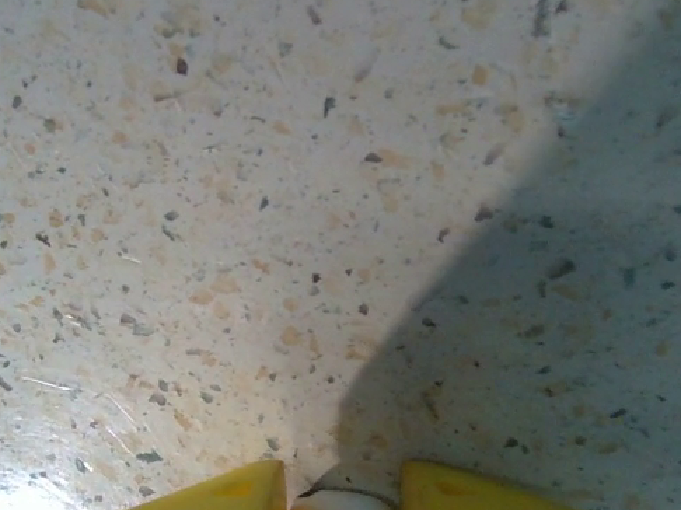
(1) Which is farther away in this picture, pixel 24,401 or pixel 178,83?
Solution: pixel 24,401
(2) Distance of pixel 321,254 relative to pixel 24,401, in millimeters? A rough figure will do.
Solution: 73
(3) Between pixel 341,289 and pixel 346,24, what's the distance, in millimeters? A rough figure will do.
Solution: 36
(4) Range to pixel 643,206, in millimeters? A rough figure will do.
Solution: 68
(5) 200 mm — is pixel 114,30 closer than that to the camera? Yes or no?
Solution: Yes.
